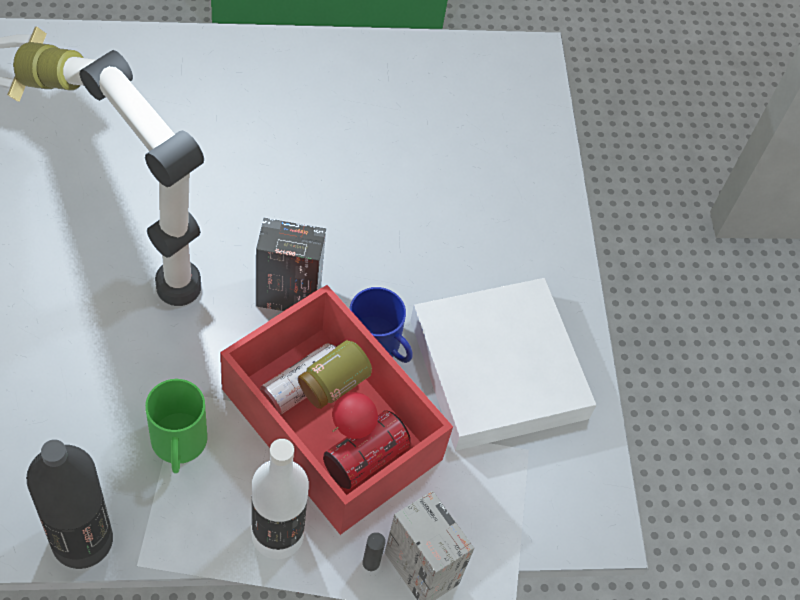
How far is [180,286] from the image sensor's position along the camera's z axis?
2.02 meters

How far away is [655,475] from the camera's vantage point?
2954mm

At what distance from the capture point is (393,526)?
1.77m

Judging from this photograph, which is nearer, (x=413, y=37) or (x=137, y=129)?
(x=137, y=129)

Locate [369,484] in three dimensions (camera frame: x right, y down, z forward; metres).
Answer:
(-0.043, 0.260, 1.791)

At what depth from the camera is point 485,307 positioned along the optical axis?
2041 millimetres

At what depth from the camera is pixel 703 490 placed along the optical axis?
294.7cm

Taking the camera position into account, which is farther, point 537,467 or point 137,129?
point 537,467

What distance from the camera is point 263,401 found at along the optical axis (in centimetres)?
184.1

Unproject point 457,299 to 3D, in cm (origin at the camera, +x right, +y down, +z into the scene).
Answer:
(9.2, -0.1, 204.3)

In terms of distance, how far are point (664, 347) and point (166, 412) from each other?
1.57 m

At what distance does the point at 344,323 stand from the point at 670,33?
6.887 ft

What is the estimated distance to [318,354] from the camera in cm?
196.4

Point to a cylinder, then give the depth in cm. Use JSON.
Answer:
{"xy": [373, 551], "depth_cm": 178.1}

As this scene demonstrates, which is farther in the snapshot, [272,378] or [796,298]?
[796,298]

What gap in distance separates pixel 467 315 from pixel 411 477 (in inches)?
11.28

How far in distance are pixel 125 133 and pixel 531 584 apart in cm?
132.4

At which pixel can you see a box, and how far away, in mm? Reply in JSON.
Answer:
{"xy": [428, 548], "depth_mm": 1715}

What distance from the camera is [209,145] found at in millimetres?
2217
